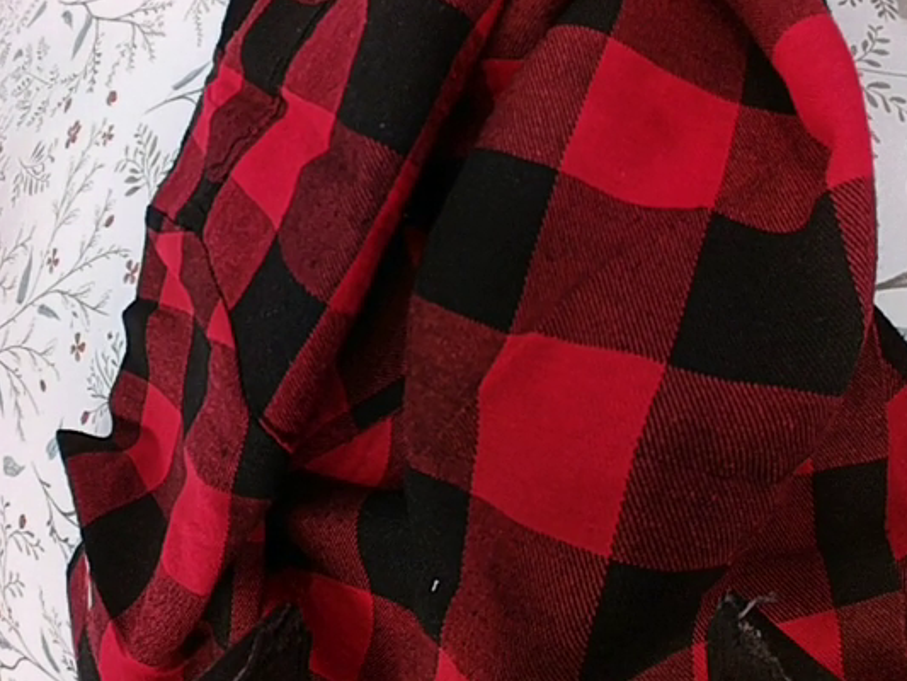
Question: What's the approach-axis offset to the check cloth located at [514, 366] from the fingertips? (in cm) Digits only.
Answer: 4.6

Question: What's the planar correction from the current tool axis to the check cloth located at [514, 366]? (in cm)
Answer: right by 0.2 / up by 2.8

